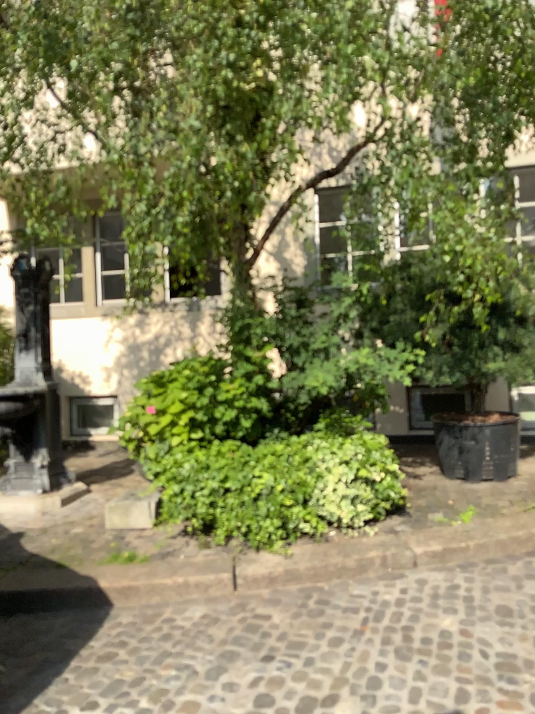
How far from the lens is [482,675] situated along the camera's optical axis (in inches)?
92.5

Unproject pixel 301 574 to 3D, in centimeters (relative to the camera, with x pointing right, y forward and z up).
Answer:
(19, 346, -130)

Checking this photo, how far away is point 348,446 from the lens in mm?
3895

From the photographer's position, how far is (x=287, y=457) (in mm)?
3871

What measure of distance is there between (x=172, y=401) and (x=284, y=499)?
3.64ft

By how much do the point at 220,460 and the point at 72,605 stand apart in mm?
1209

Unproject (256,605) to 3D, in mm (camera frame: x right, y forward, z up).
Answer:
(-65, 3109, -1332)

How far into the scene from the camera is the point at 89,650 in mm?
2766

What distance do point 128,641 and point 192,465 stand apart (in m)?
1.25

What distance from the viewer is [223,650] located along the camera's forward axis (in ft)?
8.84

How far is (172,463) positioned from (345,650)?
69.0 inches

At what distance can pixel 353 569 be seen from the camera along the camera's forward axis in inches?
138

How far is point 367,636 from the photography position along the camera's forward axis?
2729 millimetres

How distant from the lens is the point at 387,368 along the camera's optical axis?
4434 mm

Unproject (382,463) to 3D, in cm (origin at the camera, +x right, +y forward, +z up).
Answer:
(78, 404, -75)

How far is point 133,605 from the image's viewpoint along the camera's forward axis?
322 centimetres
